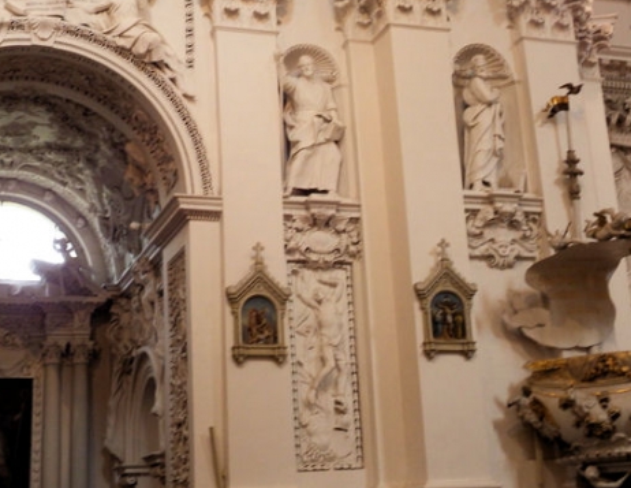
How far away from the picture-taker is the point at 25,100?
15.3 m

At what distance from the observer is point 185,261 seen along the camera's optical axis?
1349 centimetres

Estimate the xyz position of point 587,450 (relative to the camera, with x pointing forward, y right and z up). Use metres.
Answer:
(12.53, 2.81, -2.12)

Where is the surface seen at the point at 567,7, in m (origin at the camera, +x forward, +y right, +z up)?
(15.06, 3.19, 2.99)

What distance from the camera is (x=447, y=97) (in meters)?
14.2

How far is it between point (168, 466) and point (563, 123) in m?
6.27

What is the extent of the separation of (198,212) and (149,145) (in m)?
1.65

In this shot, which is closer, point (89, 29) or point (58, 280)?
point (89, 29)

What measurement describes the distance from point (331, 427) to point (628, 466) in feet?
10.3

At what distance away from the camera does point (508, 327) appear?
13640mm

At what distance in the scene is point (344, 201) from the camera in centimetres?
1392

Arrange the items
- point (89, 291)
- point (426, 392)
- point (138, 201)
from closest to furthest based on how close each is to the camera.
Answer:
point (426, 392) → point (138, 201) → point (89, 291)

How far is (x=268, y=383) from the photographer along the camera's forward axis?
42.3 ft

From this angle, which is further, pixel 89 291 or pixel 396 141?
pixel 89 291

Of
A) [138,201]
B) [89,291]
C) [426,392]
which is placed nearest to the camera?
[426,392]

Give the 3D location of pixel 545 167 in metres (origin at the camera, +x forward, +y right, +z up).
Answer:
(14.42, 2.77, 0.92)

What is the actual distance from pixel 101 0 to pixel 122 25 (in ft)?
1.39

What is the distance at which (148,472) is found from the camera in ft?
55.4

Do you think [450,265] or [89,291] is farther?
[89,291]

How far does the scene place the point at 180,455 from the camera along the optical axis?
43.9ft

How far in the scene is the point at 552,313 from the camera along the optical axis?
13757mm

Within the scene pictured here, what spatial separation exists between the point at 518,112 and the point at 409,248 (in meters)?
2.58

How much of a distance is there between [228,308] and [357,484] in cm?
237
